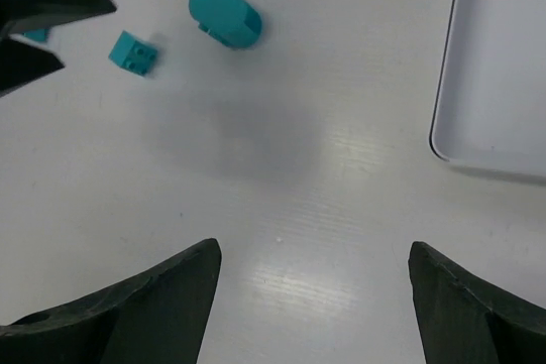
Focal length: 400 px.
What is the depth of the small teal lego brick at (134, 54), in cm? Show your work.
Physical size ≈ 3.1 cm
Endpoints: (126, 70), (141, 42)
Size in the image = √((141 - 126)² + (70 - 42)²) = 32 px
Depth = focal length · physical size / size in the image = 400 · 3.1 / 32 = 38.8 cm
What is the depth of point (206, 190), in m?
0.39
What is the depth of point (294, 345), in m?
0.36
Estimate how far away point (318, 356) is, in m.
0.35
